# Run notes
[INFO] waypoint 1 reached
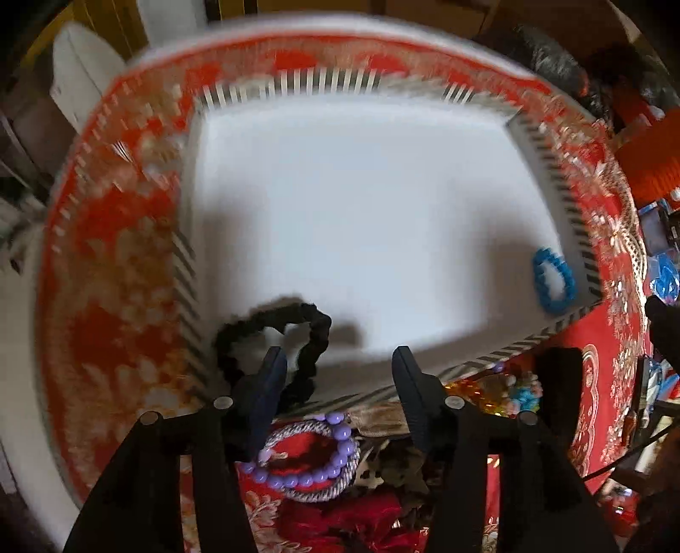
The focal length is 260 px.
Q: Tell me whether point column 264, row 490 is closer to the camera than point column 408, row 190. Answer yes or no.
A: yes
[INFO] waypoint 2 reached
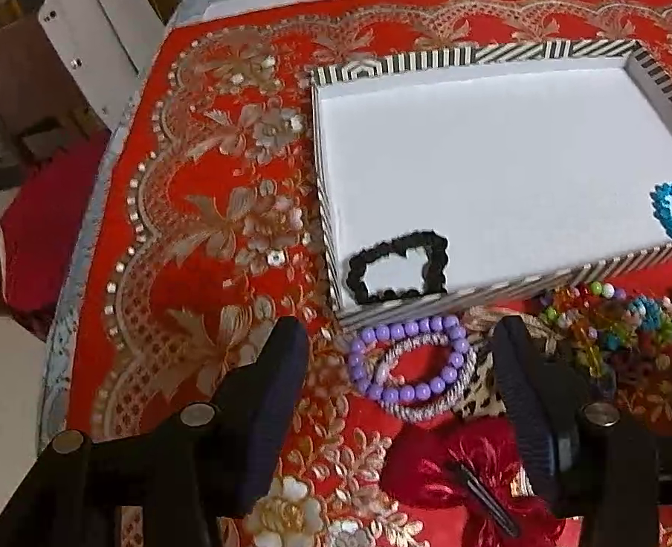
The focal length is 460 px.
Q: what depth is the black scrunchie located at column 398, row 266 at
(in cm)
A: 31 cm
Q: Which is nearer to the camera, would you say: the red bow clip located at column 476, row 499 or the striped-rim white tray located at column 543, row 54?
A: the red bow clip
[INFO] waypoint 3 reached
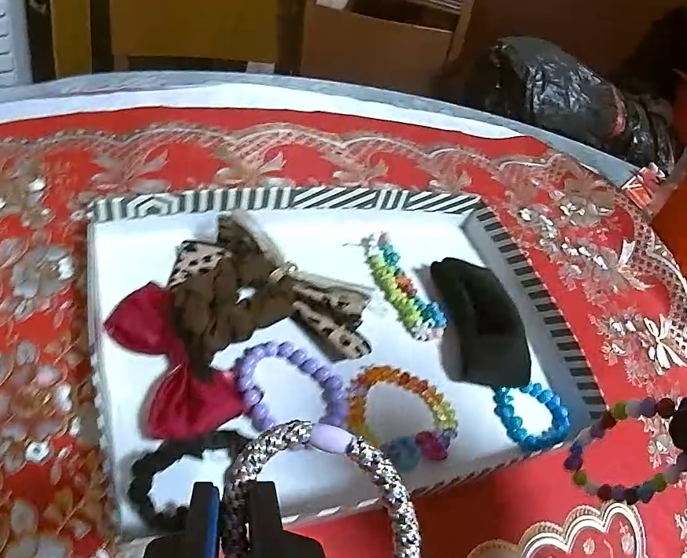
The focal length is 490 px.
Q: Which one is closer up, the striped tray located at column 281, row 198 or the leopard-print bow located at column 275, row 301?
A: the leopard-print bow
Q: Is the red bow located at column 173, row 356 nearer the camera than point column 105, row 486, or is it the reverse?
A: point column 105, row 486
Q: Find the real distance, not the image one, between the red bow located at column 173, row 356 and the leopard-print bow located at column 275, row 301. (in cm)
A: 7 cm
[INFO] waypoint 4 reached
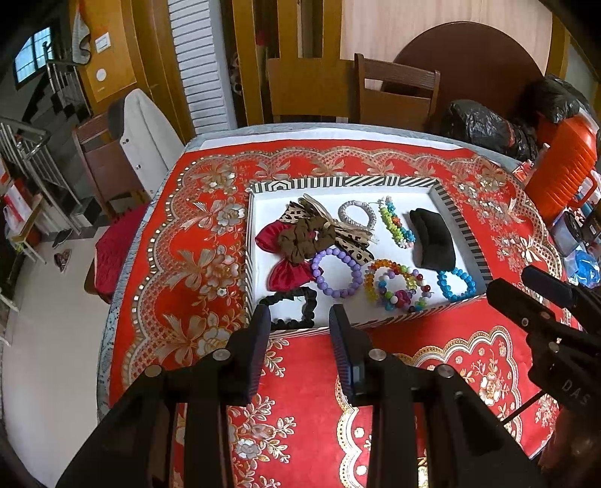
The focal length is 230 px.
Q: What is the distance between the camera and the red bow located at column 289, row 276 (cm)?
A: 28 cm
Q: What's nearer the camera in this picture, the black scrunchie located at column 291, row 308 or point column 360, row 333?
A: point column 360, row 333
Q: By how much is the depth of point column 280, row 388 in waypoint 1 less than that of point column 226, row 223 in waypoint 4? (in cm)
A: 25 cm
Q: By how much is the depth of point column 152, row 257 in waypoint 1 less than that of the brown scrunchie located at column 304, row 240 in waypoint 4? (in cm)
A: 14 cm
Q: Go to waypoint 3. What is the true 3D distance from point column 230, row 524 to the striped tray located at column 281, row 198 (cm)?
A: 28 cm
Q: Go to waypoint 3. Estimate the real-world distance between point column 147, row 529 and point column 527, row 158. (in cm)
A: 62 cm
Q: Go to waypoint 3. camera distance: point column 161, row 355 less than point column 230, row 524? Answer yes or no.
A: no
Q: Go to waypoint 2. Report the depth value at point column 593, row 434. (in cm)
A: 7 cm
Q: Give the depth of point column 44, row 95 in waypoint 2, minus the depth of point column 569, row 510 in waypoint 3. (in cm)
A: 54 cm
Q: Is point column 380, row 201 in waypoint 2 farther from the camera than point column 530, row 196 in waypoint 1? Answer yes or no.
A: yes
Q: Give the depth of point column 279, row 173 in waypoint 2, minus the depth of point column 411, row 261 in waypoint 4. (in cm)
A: 7 cm
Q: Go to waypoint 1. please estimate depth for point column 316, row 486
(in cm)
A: 12 cm
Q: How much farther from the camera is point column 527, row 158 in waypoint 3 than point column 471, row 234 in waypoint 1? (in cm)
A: 45 cm
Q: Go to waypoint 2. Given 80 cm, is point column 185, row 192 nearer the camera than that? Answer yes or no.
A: yes
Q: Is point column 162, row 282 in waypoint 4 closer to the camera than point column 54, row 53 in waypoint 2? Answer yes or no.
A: yes
